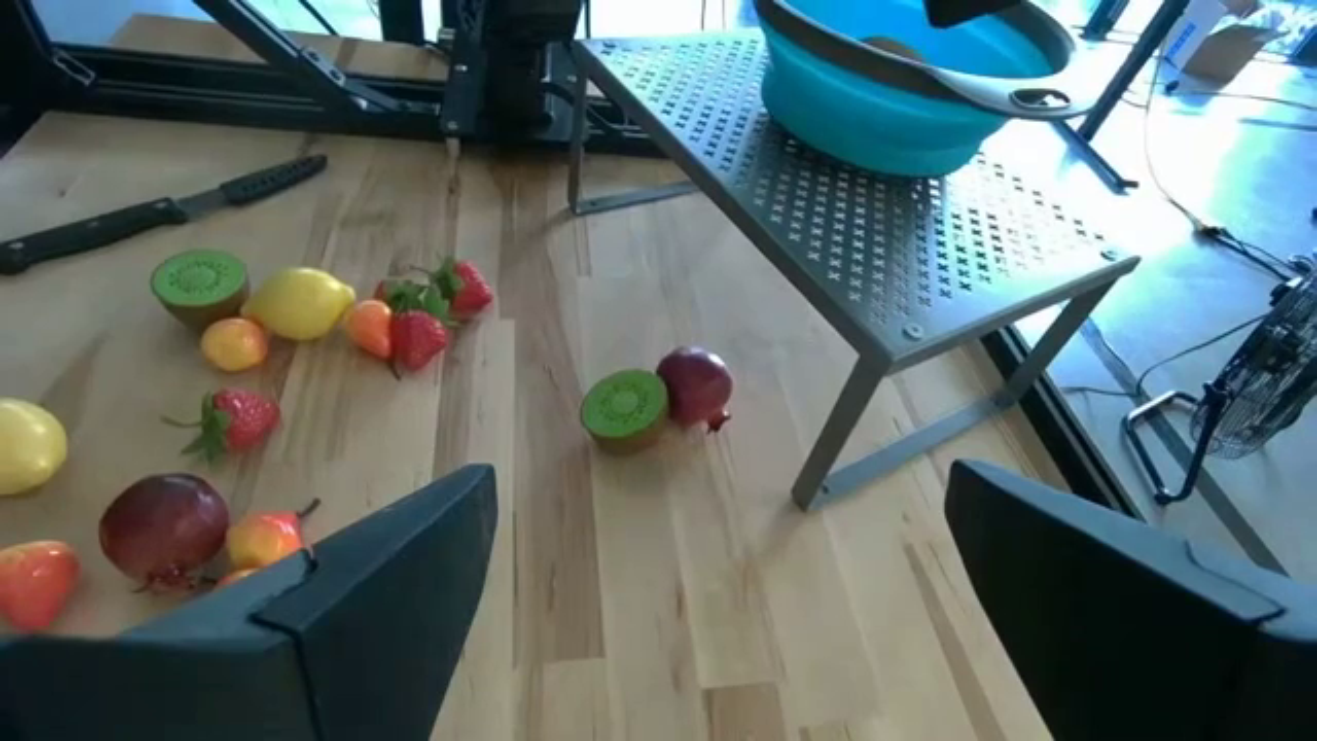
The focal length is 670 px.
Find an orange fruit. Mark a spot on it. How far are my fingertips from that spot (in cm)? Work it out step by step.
Where the fingertips would meet: pixel (736, 482), depth ≈ 10.9 cm
Orange fruit: pixel (235, 346), depth ≈ 37.2 cm
Ahead = object depth - fingertip depth = 37.2 - 10.9 = 26.3 cm
Right of the fingertips ≈ -25.7 cm
Down from the fingertips ≈ -3.1 cm
Distance = sqrt(ahead^2 + right^2 + down^2) = sqrt(26.3^2 + (-25.7)^2 + (-3.1)^2) = 36.9 cm
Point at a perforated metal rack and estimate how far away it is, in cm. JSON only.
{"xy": [927, 258], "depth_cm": 34.7}
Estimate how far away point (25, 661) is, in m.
0.04
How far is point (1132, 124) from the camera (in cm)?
310.9
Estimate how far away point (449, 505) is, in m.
0.09
